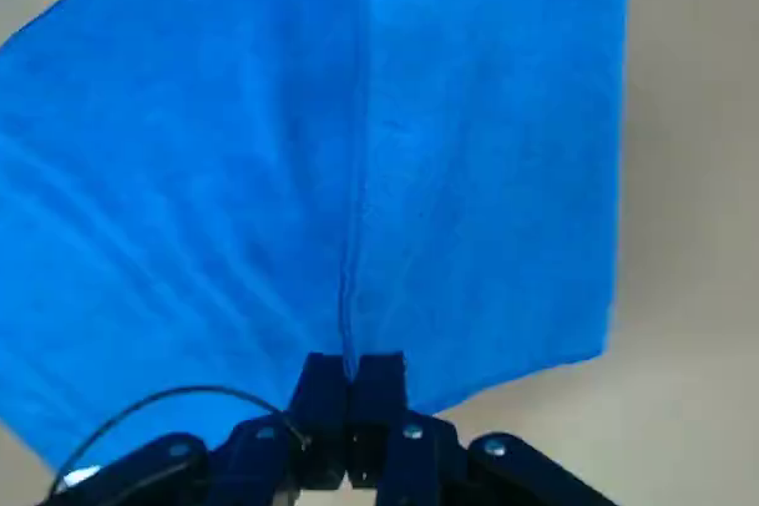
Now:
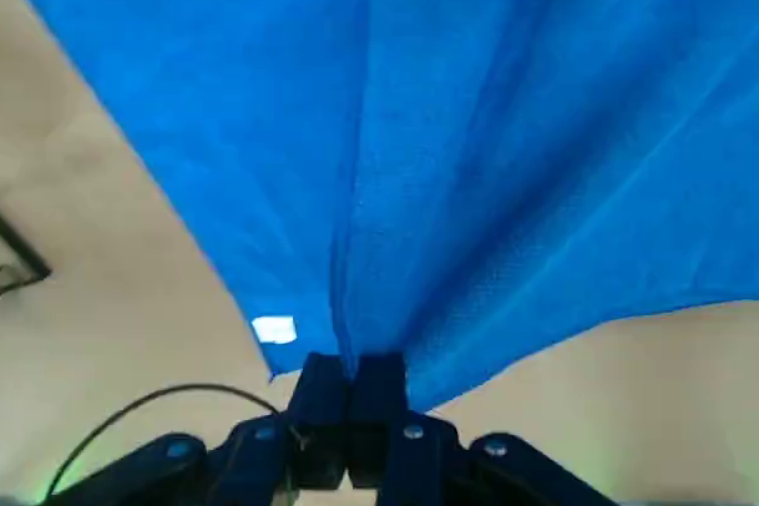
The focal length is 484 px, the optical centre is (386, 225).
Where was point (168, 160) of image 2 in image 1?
out of view
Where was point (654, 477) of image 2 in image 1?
out of view
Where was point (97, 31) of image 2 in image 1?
out of view
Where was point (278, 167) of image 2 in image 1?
[38, 349]
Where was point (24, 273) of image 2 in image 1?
out of view
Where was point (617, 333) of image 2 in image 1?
hidden
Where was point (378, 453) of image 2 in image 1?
on the gripper
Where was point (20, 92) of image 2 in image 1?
out of view
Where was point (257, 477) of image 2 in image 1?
on the gripper
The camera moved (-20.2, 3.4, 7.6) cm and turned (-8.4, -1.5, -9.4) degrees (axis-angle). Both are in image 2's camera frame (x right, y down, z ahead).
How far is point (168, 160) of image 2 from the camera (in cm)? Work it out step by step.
In image 1: out of view, so can't triangulate
Depth by eye ≈ 33.2 cm
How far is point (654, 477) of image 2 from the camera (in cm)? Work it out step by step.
In image 1: out of view, so can't triangulate
Depth by eye ≈ 42.7 cm
